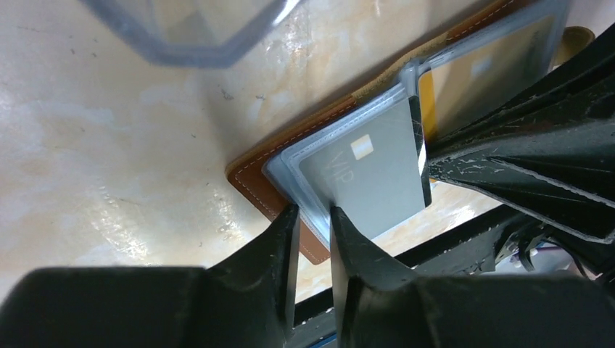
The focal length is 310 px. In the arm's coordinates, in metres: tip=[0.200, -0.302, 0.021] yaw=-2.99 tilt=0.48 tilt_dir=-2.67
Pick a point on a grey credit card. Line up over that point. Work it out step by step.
Grey credit card: at (362, 173)
Where the gripper would land: (312, 214)
Gap right in the image ≈ 0.023 m
Gap up in the image ≈ 0.019 m
Image right, in the arm's axes = (cos(yaw), sin(yaw)) = (cos(-2.99), sin(-2.99)) = (-0.989, -0.151)
Image up, in the arm's axes = (-sin(yaw), cos(yaw)) = (0.151, -0.989)
Move = gap right × image right + gap up × image up = 0.023 × (-0.989, -0.151) + 0.019 × (0.151, -0.989) = (-0.020, -0.022) m
Goal = tip + move = (0.200, -0.302) + (-0.020, -0.022) = (0.180, -0.324) m
Length of the move = √((-0.020)² + (-0.022)²) = 0.030 m
Lined up to begin with (within 0.02 m)? 0.030 ≥ 0.02, so no
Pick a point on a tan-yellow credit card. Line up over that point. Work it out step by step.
Tan-yellow credit card: at (489, 67)
Where the gripper would land: (312, 214)
Gap right in the image ≈ 0.080 m
Gap up in the image ≈ 0.061 m
Image right, in the arm's axes = (cos(yaw), sin(yaw)) = (cos(-2.99), sin(-2.99)) = (-0.989, -0.151)
Image up, in the arm's axes = (-sin(yaw), cos(yaw)) = (0.151, -0.989)
Move = gap right × image right + gap up × image up = 0.080 × (-0.989, -0.151) + 0.061 × (0.151, -0.989) = (-0.070, -0.072) m
Goal = tip + move = (0.200, -0.302) + (-0.070, -0.072) = (0.130, -0.374) m
Length of the move = √((-0.070)² + (-0.072)²) = 0.100 m
Lined up to begin with (within 0.02 m)? 0.100 ≥ 0.02, so no
